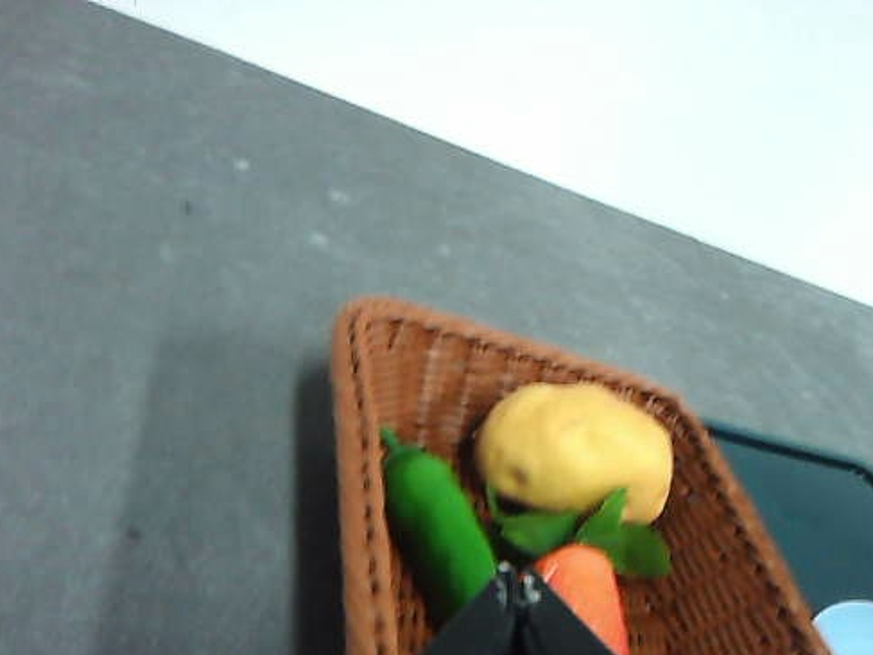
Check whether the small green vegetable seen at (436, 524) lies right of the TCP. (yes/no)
no

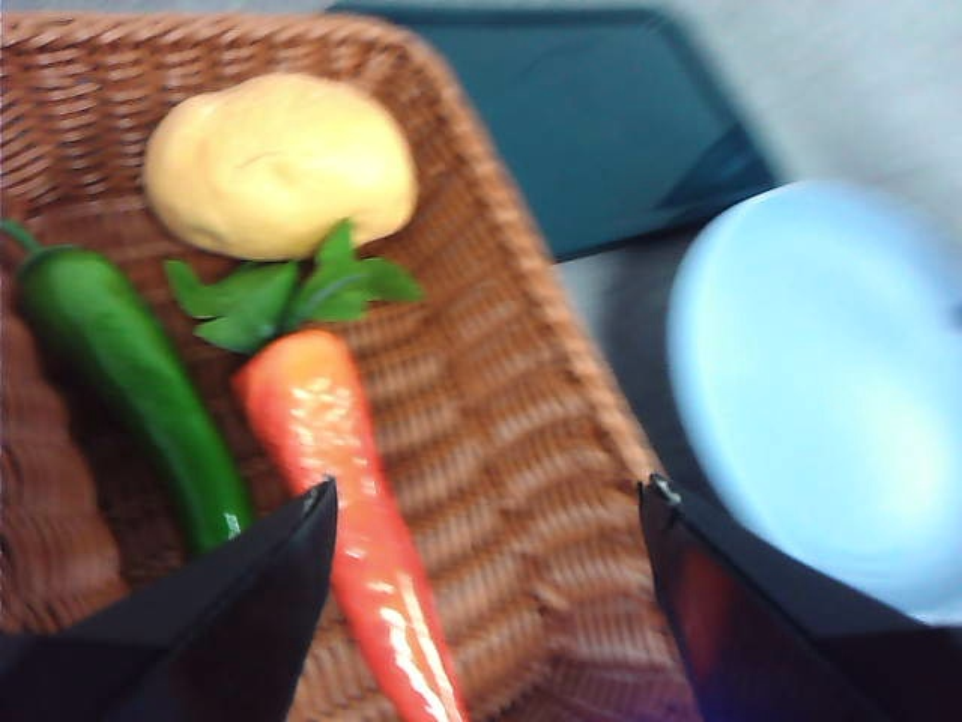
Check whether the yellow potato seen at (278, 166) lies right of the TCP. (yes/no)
no

